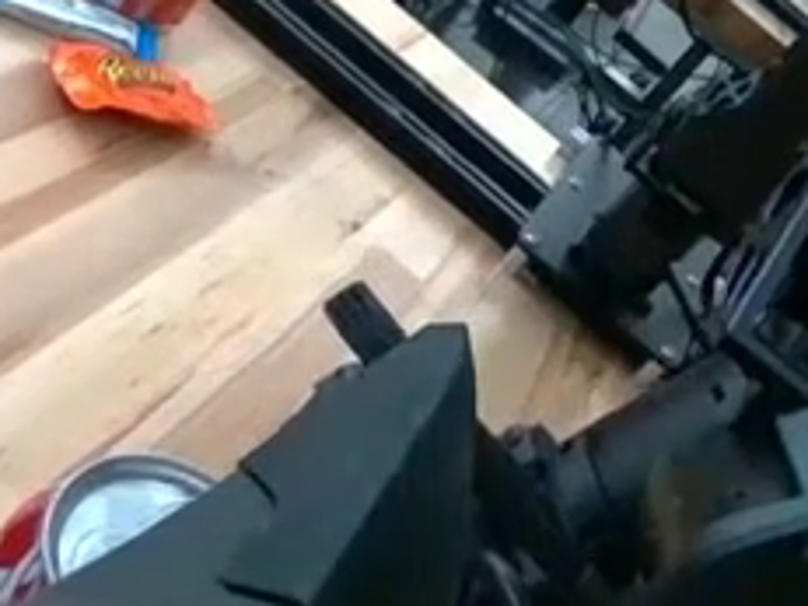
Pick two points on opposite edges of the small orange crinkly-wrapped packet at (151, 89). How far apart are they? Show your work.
Real size ≈ 7.7 cm
Opposite edges: (54, 71), (205, 99)
Apparent size = sqrt((205 - 54)^2 + (99 - 71)^2) = 154 px
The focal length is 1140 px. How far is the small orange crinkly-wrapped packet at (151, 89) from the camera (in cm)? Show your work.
Depth = focal length * real size / apparent size = 1140 * 7.7 / 154 = 57.0 cm
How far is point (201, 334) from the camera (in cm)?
49.0
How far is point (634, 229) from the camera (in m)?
0.687
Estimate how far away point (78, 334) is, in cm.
44.7
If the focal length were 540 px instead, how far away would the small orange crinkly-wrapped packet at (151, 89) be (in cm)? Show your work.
Depth = focal length * real size / apparent size = 540 * 7.7 / 154 = 27.0 cm
